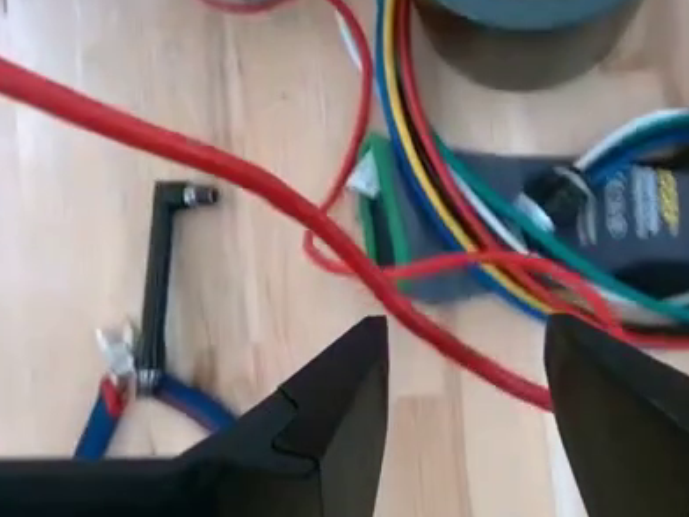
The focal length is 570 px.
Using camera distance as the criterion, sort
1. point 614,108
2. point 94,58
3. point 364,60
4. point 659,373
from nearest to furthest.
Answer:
point 659,373, point 614,108, point 364,60, point 94,58

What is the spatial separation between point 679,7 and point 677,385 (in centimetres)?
24.2

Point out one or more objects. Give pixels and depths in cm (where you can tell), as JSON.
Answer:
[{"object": "tape roll", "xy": [526, 7], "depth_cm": 18.9}, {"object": "red cord", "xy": [62, 102]}]

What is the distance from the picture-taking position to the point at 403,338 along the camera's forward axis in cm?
27.3

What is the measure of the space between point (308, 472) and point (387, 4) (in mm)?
247

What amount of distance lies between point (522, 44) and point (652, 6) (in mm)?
95

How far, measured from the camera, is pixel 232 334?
29.6 centimetres

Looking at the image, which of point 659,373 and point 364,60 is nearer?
point 659,373

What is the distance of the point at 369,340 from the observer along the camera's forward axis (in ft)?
0.300

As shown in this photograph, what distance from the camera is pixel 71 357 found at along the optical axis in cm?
32.1

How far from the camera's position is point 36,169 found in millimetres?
329

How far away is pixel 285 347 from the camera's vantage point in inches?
11.37

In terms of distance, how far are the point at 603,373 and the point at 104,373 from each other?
11.43 inches

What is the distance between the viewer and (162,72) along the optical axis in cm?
31.0

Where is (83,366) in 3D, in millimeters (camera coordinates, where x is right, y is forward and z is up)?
(-136, 319, -57)

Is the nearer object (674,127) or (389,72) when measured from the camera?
(674,127)

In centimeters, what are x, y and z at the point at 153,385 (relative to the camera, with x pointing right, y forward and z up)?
(-9.1, 29.0, -6.2)

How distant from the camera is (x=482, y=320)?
0.263m
